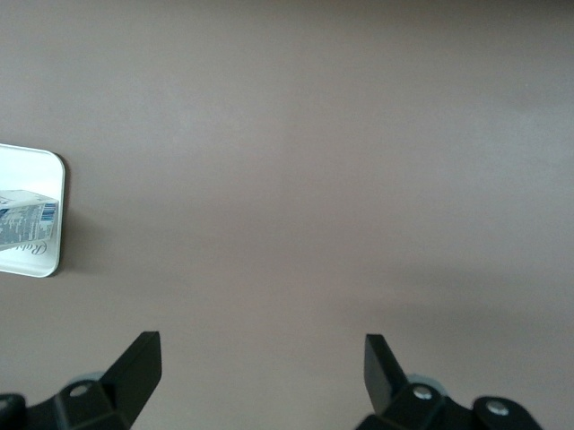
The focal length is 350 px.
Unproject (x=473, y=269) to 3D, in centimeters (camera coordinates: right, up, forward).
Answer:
(29.8, -8.5, 55.6)

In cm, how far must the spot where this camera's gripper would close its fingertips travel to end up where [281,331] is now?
44.8

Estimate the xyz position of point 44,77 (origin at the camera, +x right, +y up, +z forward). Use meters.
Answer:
(-0.407, 0.231, 0.571)

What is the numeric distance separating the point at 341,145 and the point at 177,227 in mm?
303

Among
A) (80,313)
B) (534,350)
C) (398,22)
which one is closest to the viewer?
(398,22)

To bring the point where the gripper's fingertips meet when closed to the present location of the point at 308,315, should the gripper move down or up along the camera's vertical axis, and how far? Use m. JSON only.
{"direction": "down", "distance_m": 0.108}

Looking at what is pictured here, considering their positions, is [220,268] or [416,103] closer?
[416,103]

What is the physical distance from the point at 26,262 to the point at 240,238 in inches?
15.22

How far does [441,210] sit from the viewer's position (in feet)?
1.80

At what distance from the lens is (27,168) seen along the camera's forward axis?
58.6 cm

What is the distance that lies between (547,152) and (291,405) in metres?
0.59

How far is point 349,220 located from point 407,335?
216 millimetres

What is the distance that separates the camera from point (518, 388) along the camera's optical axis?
0.57m

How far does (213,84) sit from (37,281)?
469 millimetres

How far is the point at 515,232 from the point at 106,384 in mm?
602

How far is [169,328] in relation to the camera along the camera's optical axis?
23.85 inches

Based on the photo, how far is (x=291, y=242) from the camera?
57.2cm

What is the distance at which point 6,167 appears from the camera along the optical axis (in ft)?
1.94

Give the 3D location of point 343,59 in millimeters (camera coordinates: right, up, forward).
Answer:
(85, 243, 535)

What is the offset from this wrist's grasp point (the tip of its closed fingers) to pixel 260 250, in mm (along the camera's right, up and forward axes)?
(-37, 3, 414)

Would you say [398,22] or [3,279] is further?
[3,279]

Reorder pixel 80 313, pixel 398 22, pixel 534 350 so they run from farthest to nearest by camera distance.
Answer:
pixel 80 313 > pixel 534 350 > pixel 398 22

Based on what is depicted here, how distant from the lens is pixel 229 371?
0.61 meters

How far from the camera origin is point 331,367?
1.940 ft

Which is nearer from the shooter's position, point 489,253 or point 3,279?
point 489,253

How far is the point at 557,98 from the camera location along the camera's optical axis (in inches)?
20.45

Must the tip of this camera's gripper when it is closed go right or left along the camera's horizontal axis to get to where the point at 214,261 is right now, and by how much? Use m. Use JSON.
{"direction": "left", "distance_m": 0.115}
